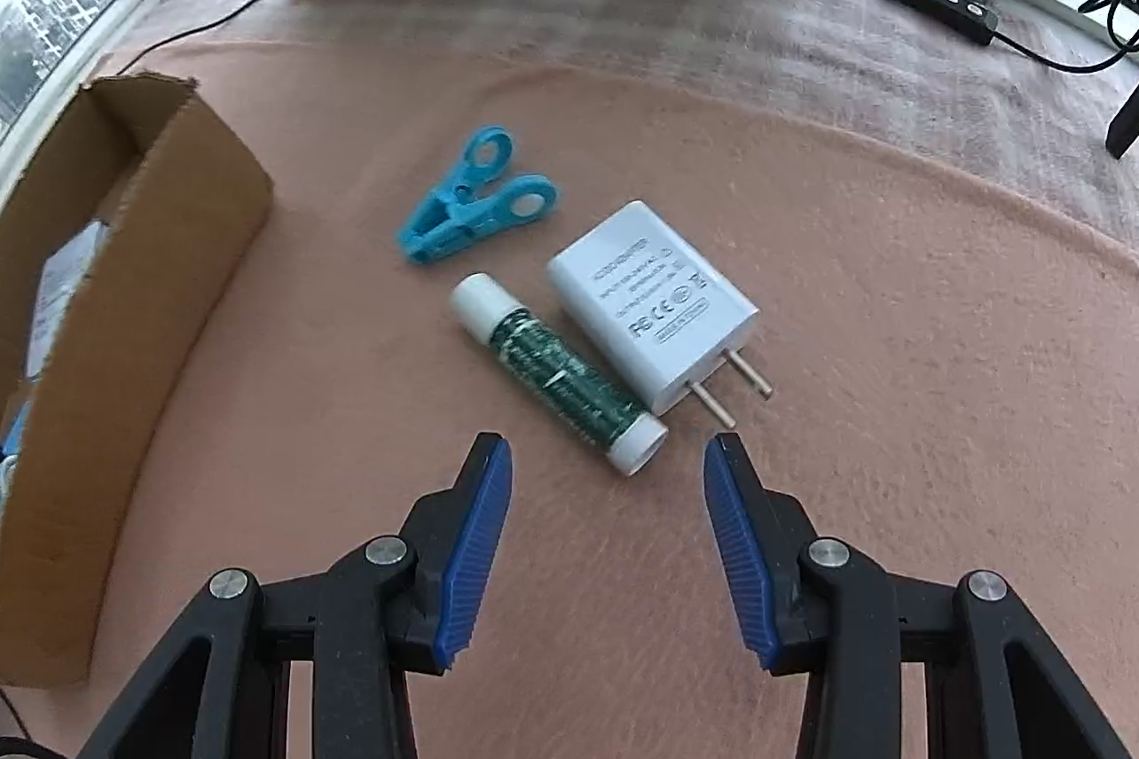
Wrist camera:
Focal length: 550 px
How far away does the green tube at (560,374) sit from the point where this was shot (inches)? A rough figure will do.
About 5 in.

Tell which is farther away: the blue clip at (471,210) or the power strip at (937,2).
The power strip.

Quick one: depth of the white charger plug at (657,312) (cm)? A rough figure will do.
About 13 cm.

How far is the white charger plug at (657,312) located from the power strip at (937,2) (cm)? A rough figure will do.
About 23 cm.

